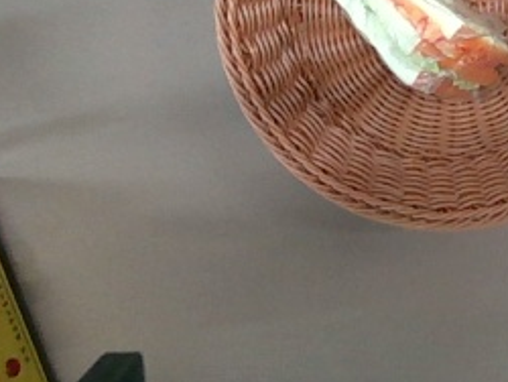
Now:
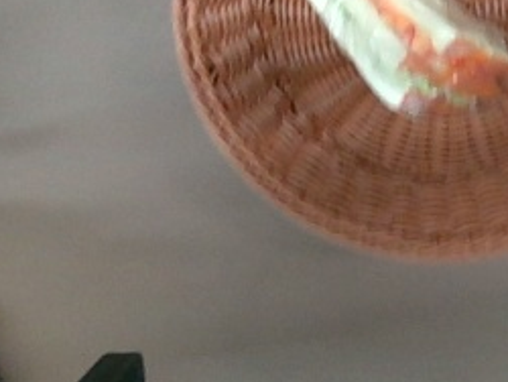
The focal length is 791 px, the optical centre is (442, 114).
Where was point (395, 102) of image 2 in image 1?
[409, 82]
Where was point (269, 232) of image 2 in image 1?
[292, 209]
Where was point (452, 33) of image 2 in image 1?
[459, 23]
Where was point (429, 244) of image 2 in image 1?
[437, 215]
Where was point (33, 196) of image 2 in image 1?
[81, 175]
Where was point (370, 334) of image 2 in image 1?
[382, 303]
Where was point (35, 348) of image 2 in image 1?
[77, 315]
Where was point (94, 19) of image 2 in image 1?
[140, 16]
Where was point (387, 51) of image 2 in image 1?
[403, 38]
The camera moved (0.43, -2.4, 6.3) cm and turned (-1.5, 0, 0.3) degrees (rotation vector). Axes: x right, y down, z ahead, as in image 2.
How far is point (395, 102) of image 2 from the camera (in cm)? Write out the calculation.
Match in image 1: (409, 82)
Lens distortion: small
Corrected for the turn = (409, 82) rotated by (1.5, 0, -0.3) degrees = (409, 61)
Disparity in y = 61 - 102 = -41 px
Pixels from centre = 61 - 114 = -53 px
Depth = (focal length · move down - pixels from centre · move ahead) / disparity = (791 · (-2.4) - (-53) · 6.3) / (-41) = (-1898.4 - (-333.9)) / (-41) = -1564.5 / (-41) = 38.2 cm
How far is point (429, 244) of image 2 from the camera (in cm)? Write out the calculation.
Match in image 1: (437, 215)
Lens distortion: small
Corrected for the turn = (437, 215) rotated by (1.5, 0, -0.3) degrees = (437, 194)
Disparity in y = 194 - 244 = -50 px
Pixels from centre = 194 - 114 = 80 px
Depth = (focal length · move down - pixels from centre · move ahead) / disparity = (791 · (-2.4) - 80 · 6.3) / (-50) = (-1898.4 - 504) / (-50) = -2402.4 / (-50) = 48.0 cm
